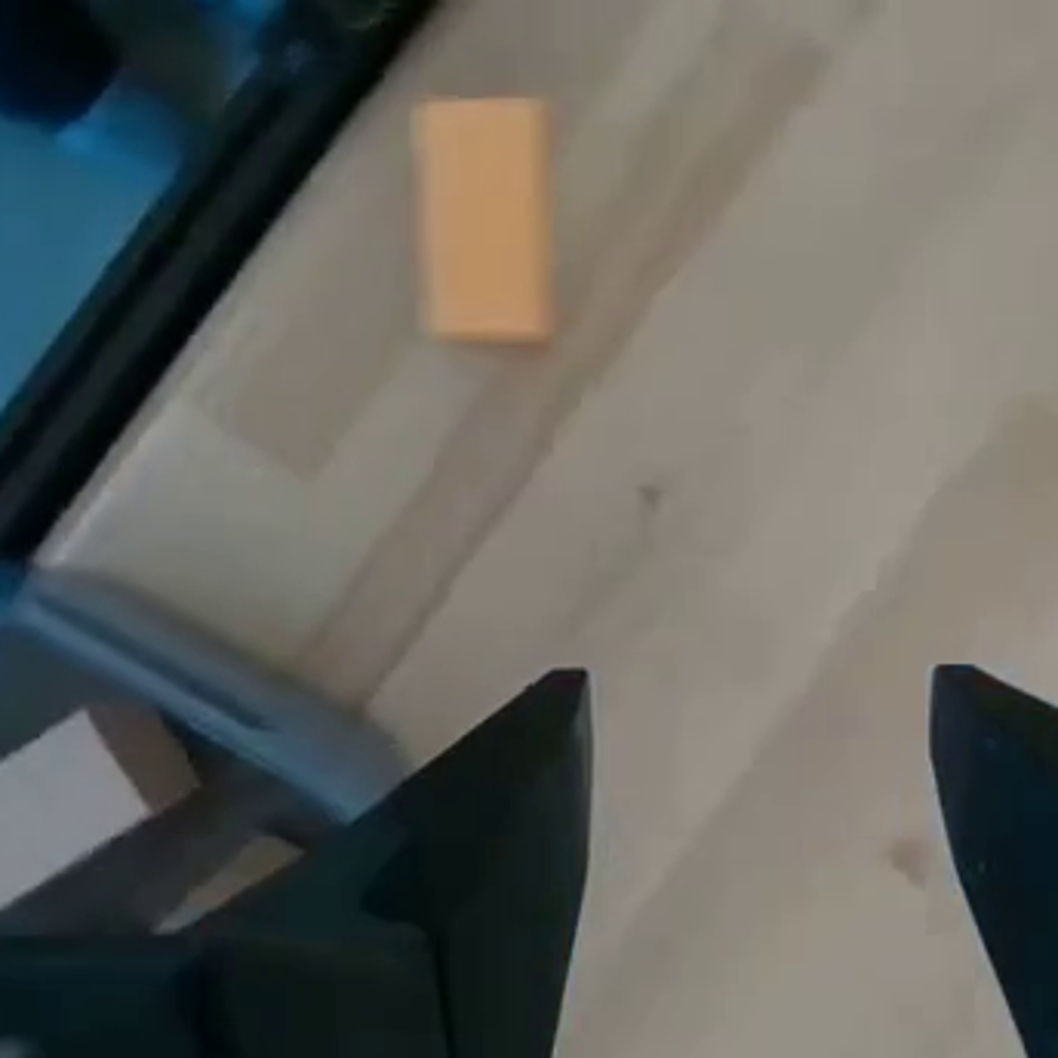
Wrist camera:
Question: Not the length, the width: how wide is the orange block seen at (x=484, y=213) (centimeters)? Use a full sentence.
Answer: The width of the orange block seen at (x=484, y=213) is 3.5cm.

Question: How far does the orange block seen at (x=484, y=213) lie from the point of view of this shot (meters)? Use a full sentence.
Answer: The orange block seen at (x=484, y=213) appears at a camera distance of 0.264m.

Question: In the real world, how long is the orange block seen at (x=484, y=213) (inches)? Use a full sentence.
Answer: Lengthwise, the orange block seen at (x=484, y=213) comes in at around 2.6in.

